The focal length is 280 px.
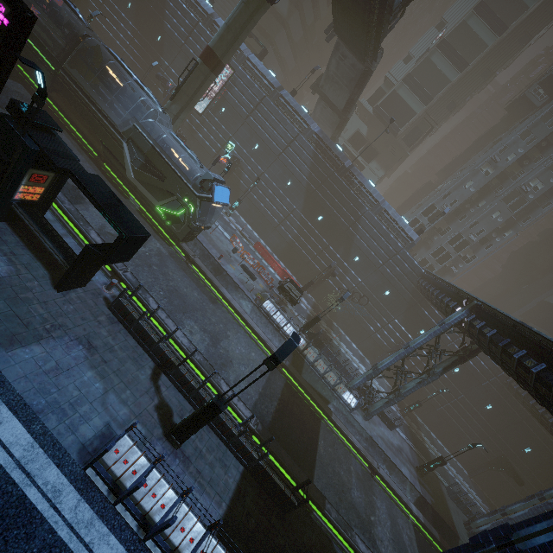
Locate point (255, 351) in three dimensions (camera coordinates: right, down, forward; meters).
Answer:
(-1.47, 5.19, 19.19)

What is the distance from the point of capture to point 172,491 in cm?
778

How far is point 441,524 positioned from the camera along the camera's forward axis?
68.5 ft

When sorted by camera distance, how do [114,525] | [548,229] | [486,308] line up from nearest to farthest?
[114,525], [486,308], [548,229]

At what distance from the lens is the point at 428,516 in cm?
2078

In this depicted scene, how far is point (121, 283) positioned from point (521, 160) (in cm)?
5368

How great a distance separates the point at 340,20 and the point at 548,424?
133 ft

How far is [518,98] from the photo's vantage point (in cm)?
4512

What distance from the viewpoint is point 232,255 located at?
81.5 feet

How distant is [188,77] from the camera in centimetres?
2086

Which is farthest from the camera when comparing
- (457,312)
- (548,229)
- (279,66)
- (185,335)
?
(548,229)

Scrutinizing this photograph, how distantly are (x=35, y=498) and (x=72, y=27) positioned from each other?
28.9m

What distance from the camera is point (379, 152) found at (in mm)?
47969

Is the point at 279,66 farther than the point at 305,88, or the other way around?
the point at 305,88

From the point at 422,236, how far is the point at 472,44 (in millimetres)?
28094

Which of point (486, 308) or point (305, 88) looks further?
point (305, 88)

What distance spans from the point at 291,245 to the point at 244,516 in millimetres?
28158

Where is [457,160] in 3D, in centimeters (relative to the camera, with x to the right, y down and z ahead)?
(3586, -2303, 5478)

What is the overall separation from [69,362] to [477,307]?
22.0m

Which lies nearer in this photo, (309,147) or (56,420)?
(56,420)

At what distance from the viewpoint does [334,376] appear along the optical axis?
21.9 metres

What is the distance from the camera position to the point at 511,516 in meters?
21.1

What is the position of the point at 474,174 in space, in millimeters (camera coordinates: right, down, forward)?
(29158, -14928, 40656)
